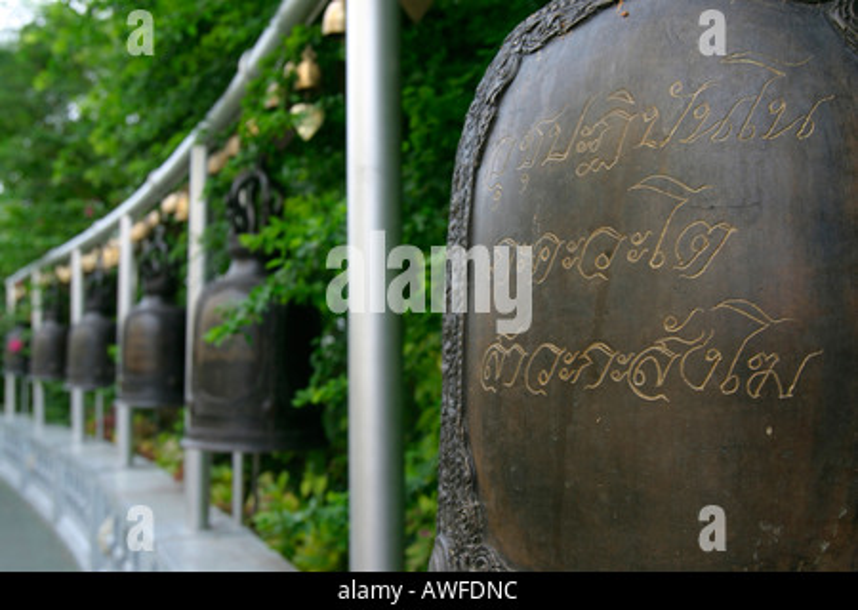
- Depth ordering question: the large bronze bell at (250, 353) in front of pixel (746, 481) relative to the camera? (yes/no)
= No
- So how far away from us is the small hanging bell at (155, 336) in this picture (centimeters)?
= 486.0
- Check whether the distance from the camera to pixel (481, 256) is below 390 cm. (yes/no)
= Yes
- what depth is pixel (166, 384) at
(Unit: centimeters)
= 483.7
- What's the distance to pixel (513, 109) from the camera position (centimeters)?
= 241.0
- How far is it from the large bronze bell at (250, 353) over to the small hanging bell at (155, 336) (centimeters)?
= 117.1
